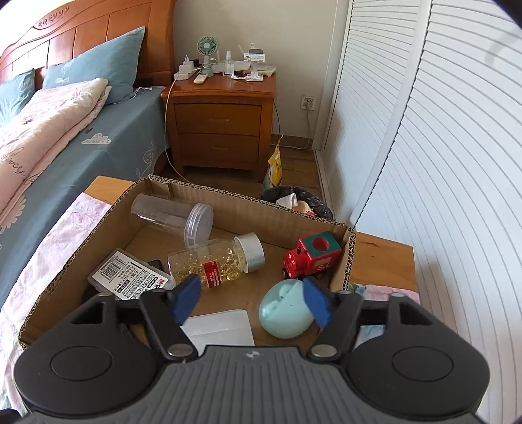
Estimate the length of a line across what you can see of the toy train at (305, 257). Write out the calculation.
True size: about 6.0 cm
Opposite edges: (283, 263), (341, 248)
Size in the image = sqrt((341 - 283)^2 + (263 - 248)^2) = 60 px
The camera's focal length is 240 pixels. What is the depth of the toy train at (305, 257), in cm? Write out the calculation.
Distance from the camera = focal length * true size / size in the image = 240 * 6.0 / 60 = 24.0 cm
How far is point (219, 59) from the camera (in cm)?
100.2
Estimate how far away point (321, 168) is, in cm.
131.3
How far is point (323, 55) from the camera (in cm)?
101.1
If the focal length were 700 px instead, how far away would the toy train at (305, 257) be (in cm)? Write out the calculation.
Distance from the camera = focal length * true size / size in the image = 700 * 6.0 / 60 = 70.0 cm
